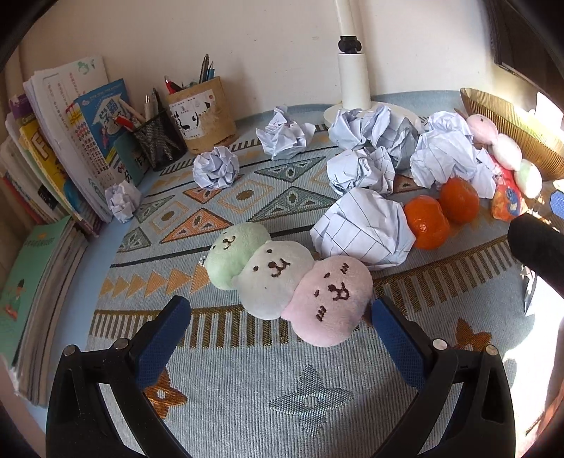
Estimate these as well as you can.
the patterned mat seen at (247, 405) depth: 0.096 metres
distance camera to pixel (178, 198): 0.260 metres
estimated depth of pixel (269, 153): 0.237 metres
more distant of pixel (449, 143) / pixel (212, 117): pixel (212, 117)
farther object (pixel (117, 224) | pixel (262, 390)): pixel (117, 224)
